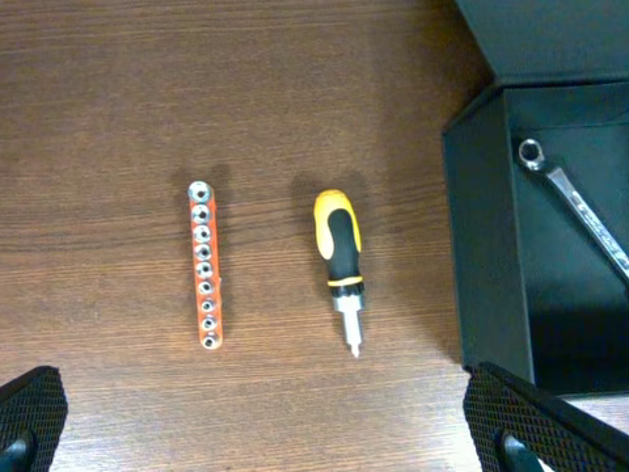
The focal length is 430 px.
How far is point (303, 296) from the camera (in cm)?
31.8
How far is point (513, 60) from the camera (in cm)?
25.2
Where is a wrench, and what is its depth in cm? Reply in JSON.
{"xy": [536, 164], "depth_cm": 31.6}
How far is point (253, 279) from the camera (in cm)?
31.9
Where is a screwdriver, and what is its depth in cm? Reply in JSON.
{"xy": [336, 222], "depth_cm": 29.1}
